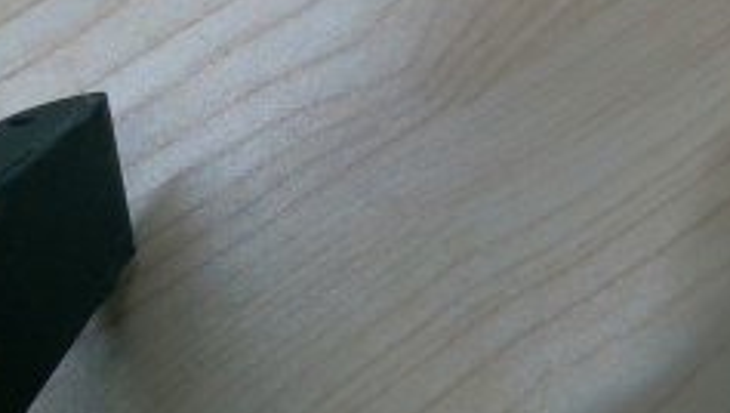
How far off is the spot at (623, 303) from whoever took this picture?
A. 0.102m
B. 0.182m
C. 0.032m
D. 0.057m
A
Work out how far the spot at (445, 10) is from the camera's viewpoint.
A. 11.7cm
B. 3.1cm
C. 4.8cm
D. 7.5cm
A
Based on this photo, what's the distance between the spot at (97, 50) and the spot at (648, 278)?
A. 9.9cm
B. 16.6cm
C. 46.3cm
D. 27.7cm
A
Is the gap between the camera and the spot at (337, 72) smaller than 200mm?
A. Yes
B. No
A
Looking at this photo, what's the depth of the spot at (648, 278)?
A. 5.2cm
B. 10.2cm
B
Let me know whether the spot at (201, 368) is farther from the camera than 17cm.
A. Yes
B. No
B
